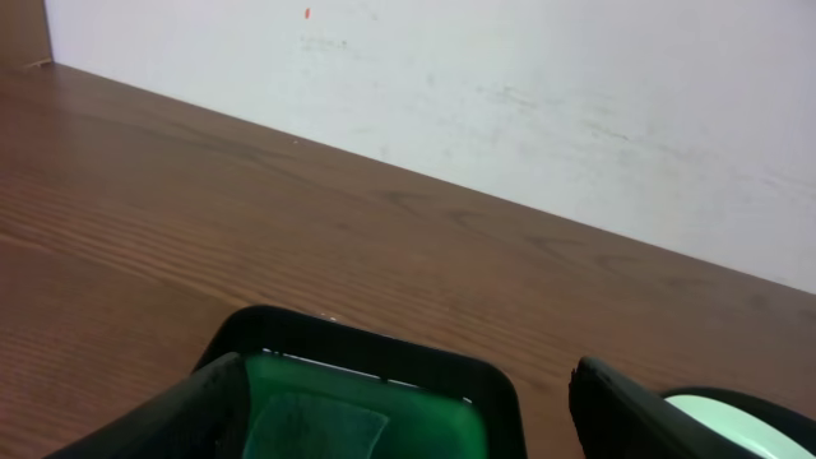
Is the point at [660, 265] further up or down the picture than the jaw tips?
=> up
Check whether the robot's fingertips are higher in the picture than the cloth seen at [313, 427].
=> yes
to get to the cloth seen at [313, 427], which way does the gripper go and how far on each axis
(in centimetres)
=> left by 5.1, down by 11.7 and forward by 7.9
